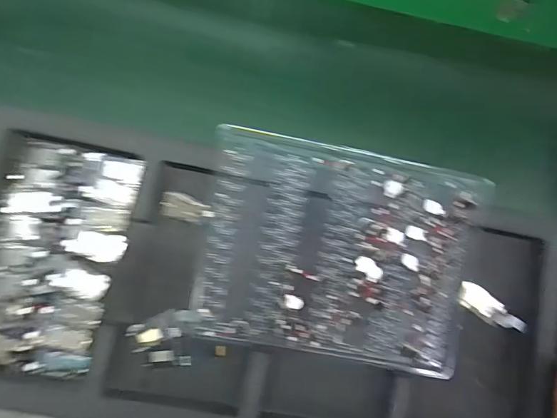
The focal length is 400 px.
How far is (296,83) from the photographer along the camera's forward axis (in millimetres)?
503

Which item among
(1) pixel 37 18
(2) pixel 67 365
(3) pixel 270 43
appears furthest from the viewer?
(3) pixel 270 43

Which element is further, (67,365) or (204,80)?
(204,80)

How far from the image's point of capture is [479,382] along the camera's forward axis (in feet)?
1.083

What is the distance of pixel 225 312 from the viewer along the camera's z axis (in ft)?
1.072

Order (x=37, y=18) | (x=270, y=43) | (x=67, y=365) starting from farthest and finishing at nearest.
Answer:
(x=270, y=43) > (x=37, y=18) > (x=67, y=365)

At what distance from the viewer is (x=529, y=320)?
332 millimetres

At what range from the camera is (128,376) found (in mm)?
320

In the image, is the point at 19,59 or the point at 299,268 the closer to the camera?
the point at 299,268

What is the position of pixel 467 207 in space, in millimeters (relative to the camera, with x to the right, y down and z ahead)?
(154, -1, 316)

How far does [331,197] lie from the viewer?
1.053 feet

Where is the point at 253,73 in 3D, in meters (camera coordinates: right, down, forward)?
(-0.029, -0.167, 0.500)

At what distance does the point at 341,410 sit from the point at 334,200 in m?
0.167

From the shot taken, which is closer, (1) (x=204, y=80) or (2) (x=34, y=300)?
(2) (x=34, y=300)

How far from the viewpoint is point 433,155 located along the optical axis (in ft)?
1.513

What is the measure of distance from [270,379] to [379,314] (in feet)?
0.333

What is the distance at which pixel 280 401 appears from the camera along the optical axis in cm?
31.6

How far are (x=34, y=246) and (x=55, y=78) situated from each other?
0.191 meters

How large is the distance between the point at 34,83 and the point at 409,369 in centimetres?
44.4

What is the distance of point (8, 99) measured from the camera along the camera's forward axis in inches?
16.15

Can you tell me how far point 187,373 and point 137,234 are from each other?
118 mm

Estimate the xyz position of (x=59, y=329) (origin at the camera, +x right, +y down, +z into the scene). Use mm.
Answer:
(-168, 93, 327)

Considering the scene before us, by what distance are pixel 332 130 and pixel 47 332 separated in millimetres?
375
